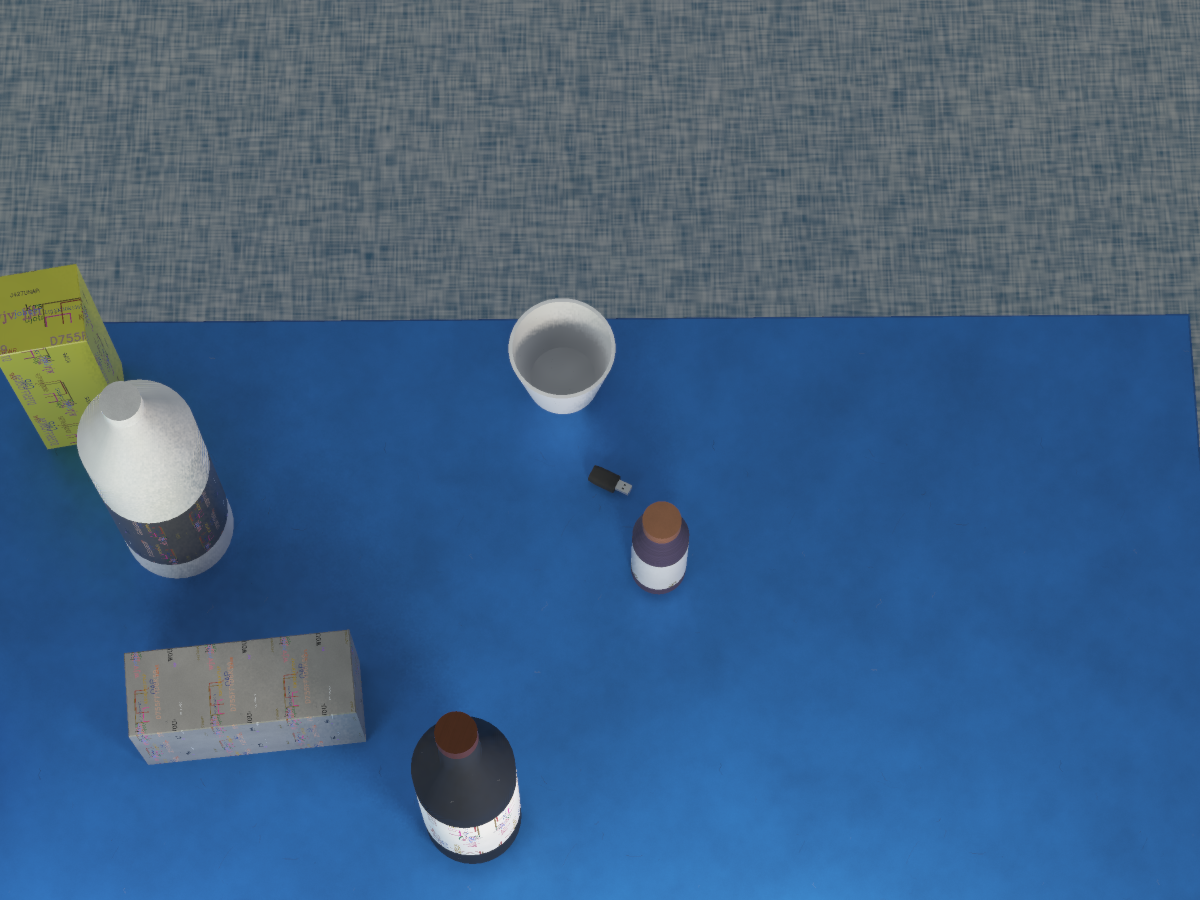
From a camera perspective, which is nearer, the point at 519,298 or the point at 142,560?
the point at 142,560

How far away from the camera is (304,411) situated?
2.38 meters

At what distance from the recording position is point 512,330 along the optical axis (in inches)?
91.45

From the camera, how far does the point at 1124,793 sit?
89.89 inches

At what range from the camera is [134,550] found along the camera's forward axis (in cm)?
229.4

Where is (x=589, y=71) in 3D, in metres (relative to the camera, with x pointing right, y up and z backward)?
(-0.012, 0.428, -3.272)

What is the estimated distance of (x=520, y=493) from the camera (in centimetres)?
235.9

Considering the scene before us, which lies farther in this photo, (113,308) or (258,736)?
(113,308)

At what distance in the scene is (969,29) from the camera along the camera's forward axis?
3.29m

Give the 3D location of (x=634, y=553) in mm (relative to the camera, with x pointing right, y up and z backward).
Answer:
(27, -81, -2267)

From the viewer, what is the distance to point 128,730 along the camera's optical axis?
2.19 metres

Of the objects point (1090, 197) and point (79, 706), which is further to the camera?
point (1090, 197)

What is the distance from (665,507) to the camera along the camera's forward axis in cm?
221.6

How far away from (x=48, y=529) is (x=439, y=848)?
1.367ft

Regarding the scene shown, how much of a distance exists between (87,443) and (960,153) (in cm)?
141.2

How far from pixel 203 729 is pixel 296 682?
3.09 inches

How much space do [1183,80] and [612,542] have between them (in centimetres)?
123.2
